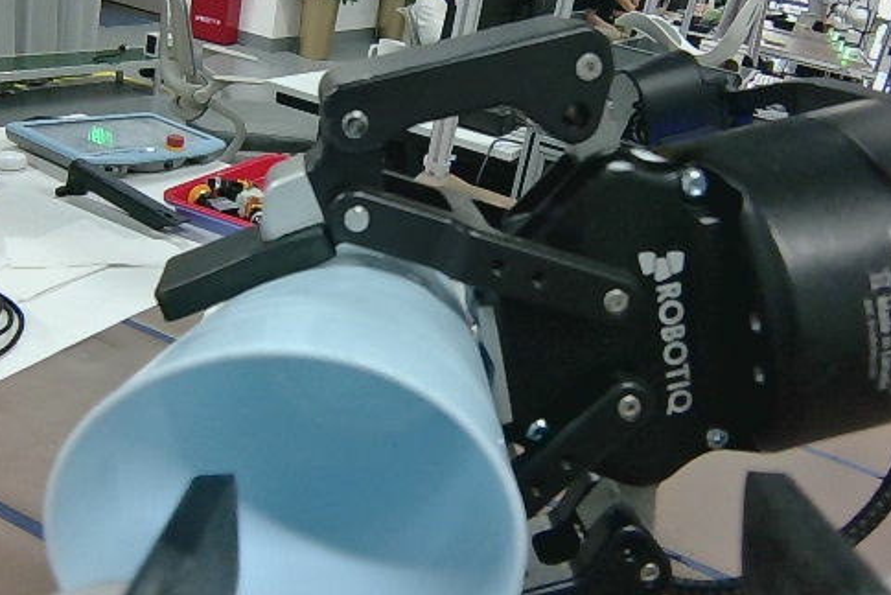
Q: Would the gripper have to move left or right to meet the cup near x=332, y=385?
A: Left.
